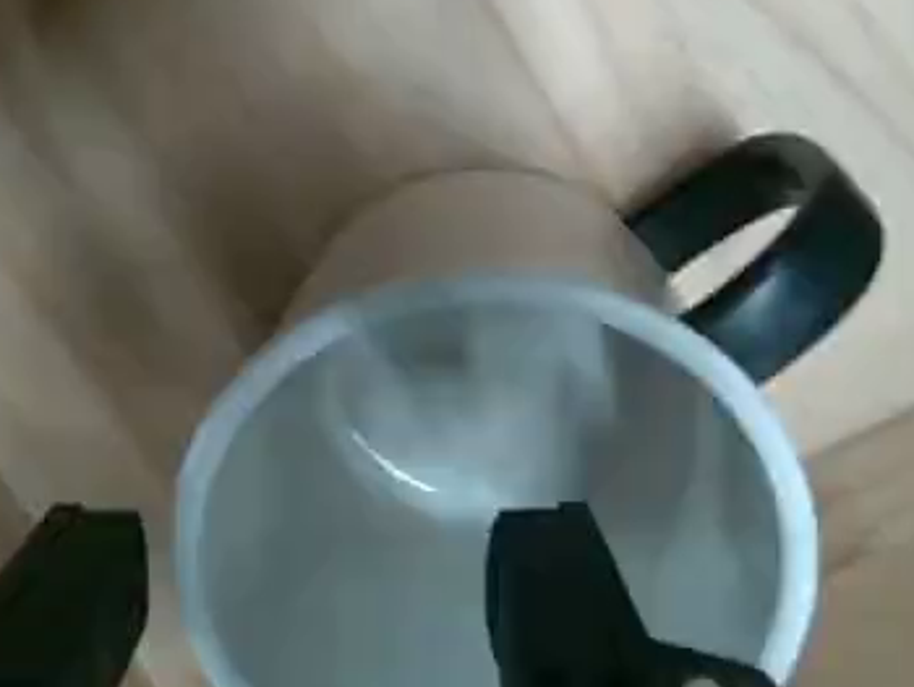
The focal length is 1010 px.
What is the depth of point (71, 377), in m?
0.242
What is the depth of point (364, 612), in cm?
19.4
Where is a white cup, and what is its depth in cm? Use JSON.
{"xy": [487, 351], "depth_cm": 21.9}
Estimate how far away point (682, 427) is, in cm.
18.8
